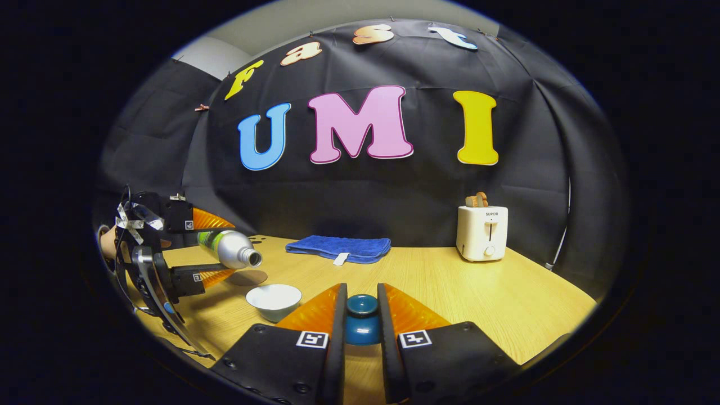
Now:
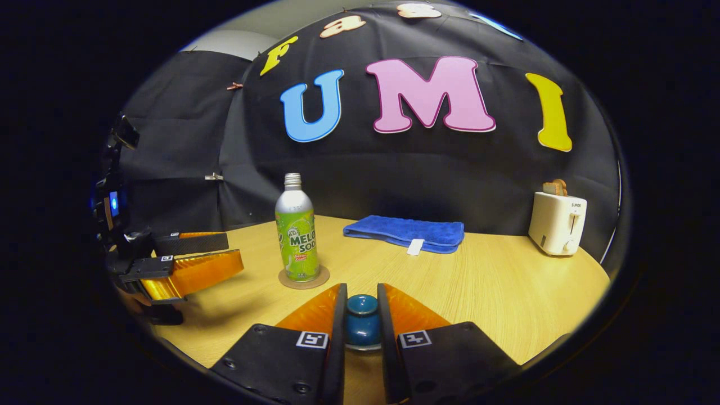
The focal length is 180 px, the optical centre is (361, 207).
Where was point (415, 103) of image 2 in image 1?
[344, 136]
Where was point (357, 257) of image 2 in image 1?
[291, 268]
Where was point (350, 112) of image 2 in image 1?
[293, 144]
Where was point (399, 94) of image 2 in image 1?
[332, 128]
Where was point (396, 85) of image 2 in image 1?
[330, 120]
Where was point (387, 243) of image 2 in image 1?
[320, 257]
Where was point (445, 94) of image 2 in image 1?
[370, 126]
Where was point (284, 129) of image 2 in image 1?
[239, 157]
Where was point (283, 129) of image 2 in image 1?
[238, 157]
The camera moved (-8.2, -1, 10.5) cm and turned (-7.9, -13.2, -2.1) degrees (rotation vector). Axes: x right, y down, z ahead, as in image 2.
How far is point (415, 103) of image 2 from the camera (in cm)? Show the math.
Match in image 1: (344, 136)
Lens distortion: too large to triangulate
Depth by eye ≈ 46.3 cm
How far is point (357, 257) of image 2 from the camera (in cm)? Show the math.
Match in image 1: (291, 268)
Lens distortion: too large to triangulate
Depth by eye ≈ 41.3 cm
